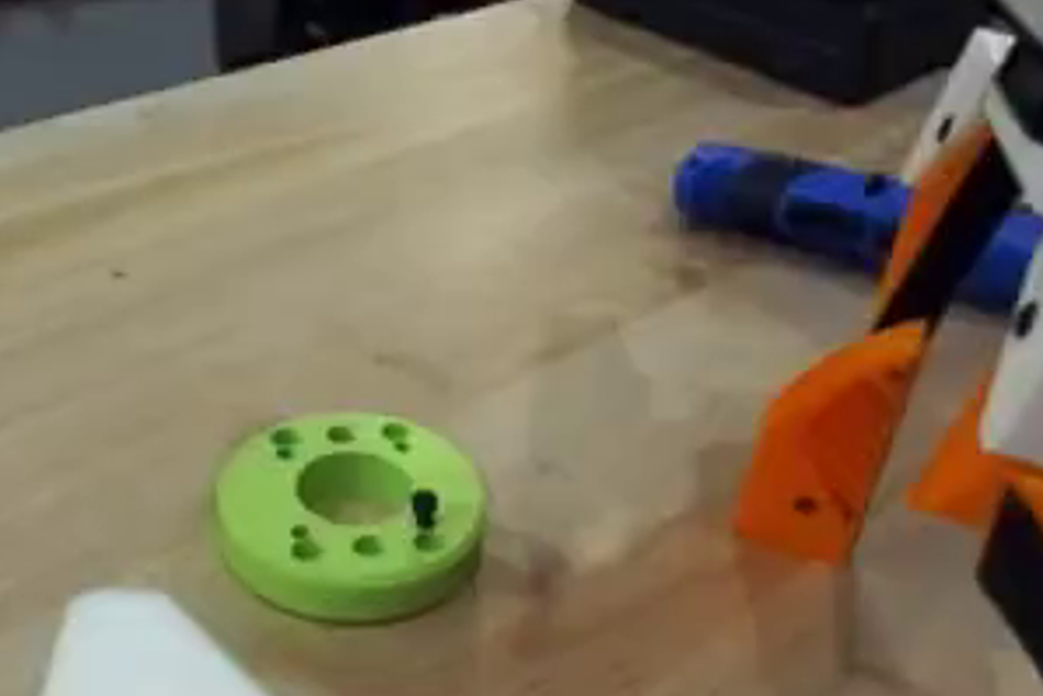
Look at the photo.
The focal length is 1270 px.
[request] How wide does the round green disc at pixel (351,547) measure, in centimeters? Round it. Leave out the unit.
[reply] 9
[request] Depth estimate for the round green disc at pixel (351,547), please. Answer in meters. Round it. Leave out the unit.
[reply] 0.40
